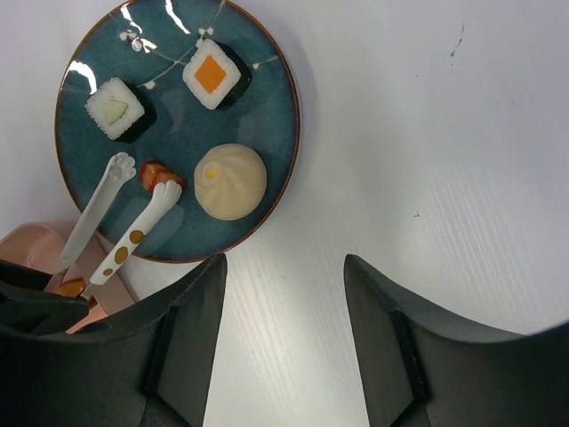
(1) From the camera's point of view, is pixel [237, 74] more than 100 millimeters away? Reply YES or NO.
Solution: YES
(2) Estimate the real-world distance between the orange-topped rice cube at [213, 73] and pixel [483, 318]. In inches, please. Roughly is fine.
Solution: It comes to 11 inches.
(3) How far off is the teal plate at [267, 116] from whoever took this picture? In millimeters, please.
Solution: Estimated at 271 millimeters.
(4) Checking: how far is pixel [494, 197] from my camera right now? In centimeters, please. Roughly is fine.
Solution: Approximately 26 centimeters.
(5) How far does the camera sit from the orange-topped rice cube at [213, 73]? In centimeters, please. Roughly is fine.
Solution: About 26 centimeters.
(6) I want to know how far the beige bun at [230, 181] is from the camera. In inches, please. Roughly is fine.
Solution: The camera is 10 inches from the beige bun at [230, 181].
